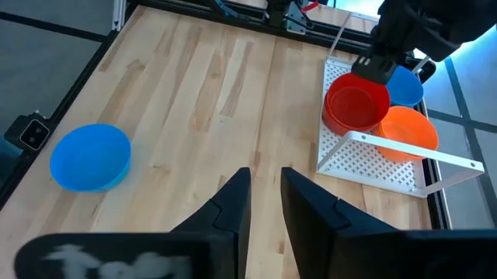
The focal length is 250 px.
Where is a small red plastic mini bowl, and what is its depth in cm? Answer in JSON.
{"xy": [356, 107], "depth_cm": 55.7}
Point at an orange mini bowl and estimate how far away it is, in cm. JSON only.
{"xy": [404, 127], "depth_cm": 54.5}
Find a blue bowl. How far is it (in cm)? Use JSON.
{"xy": [90, 160], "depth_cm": 44.1}
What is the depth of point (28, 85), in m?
1.42
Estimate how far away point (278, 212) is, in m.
0.44
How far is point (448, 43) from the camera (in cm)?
31.3
